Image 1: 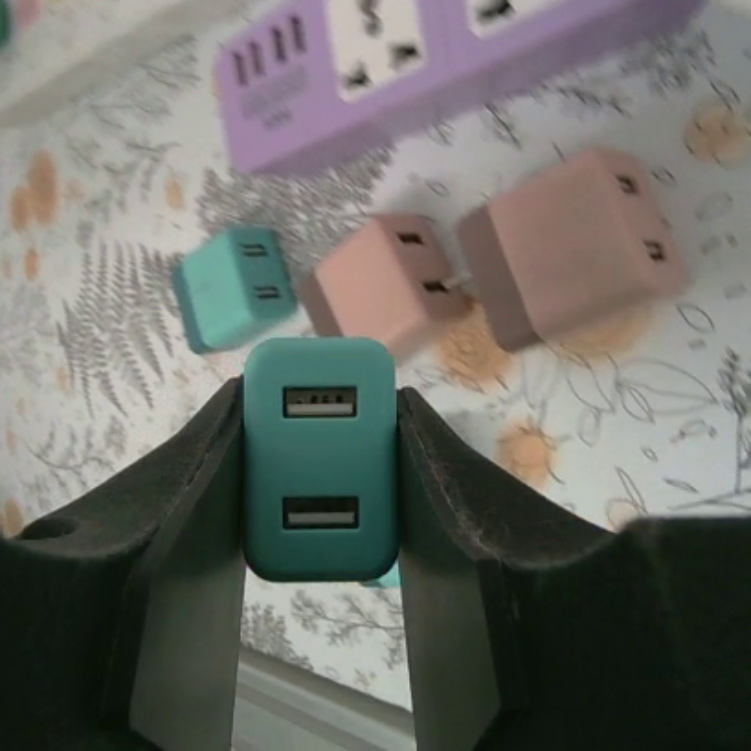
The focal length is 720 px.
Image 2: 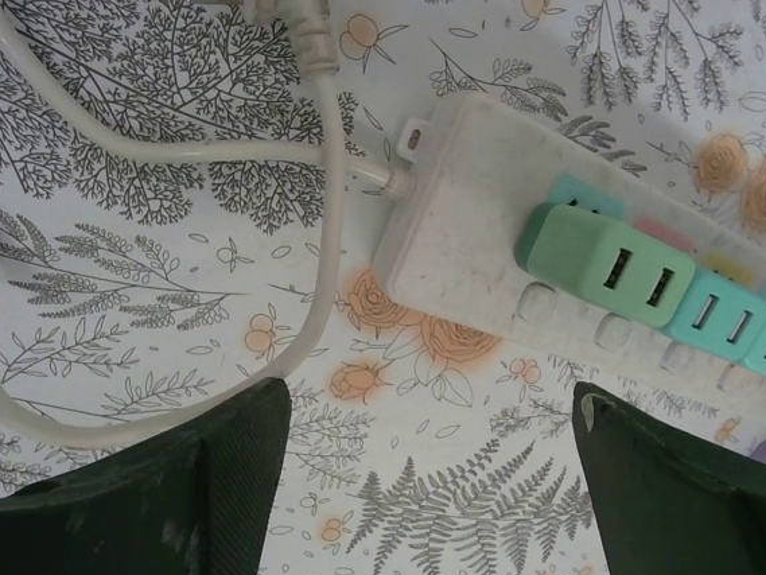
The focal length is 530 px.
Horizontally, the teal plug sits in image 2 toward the right.
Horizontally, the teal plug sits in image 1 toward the left.
